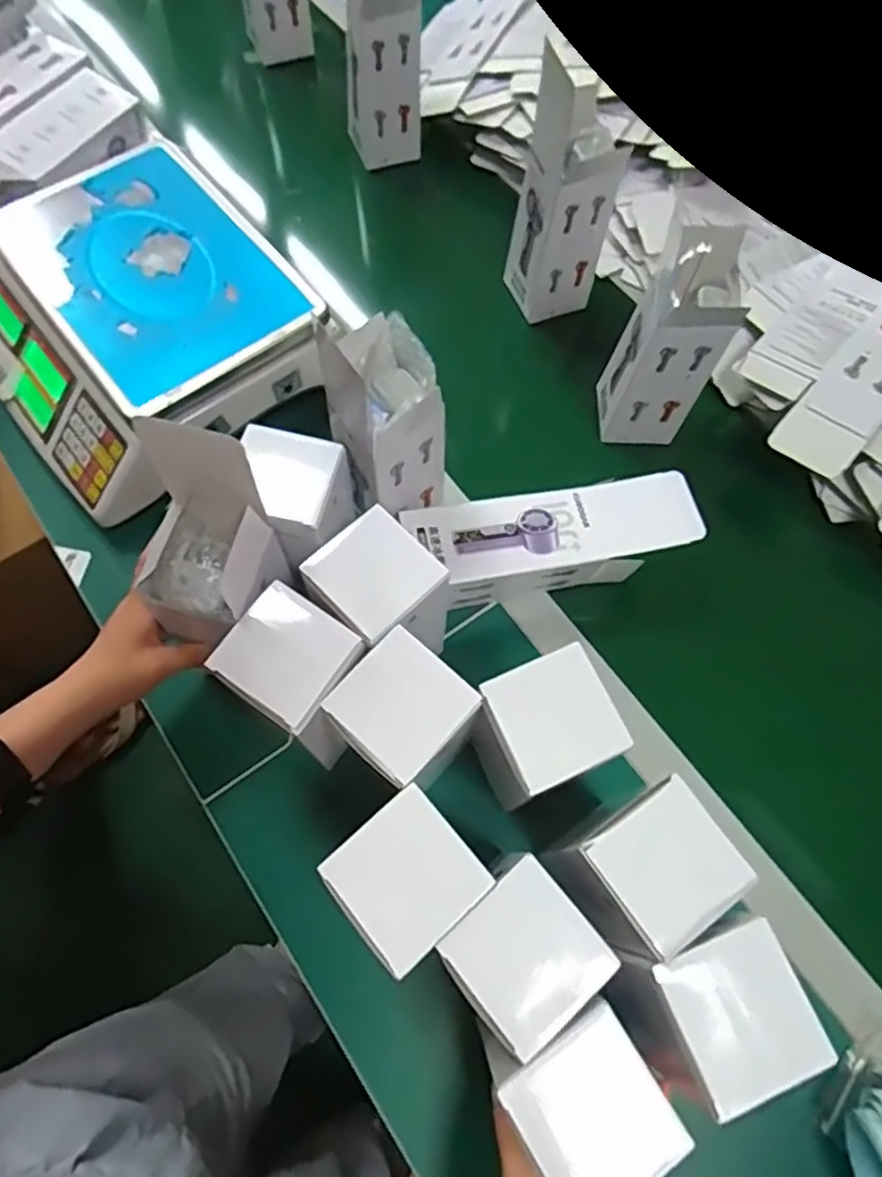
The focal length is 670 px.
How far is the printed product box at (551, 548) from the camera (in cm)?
58.1
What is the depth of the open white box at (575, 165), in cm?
64.7
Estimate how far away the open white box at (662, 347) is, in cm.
60.5
